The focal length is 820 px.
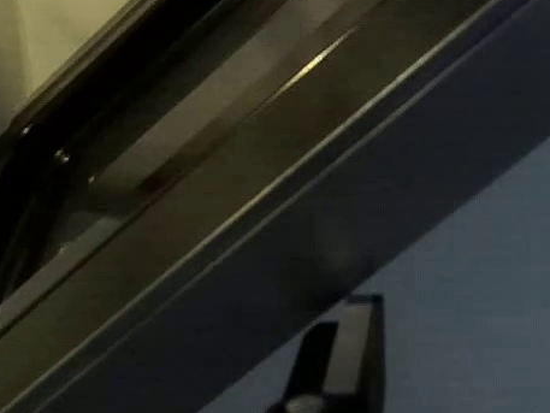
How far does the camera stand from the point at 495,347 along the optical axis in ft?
1.666

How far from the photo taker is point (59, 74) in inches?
15.50

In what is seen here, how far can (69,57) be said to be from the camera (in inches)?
15.77

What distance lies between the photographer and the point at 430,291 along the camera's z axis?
0.483m

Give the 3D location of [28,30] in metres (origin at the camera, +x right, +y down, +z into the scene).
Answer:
(-0.106, -0.078, 0.396)

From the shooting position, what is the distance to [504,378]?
523mm

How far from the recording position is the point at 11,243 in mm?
344

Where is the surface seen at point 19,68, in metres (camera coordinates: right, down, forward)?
(-0.112, -0.062, 0.405)

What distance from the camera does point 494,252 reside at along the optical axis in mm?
466

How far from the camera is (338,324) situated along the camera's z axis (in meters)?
0.146

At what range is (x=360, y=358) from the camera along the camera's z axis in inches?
5.15
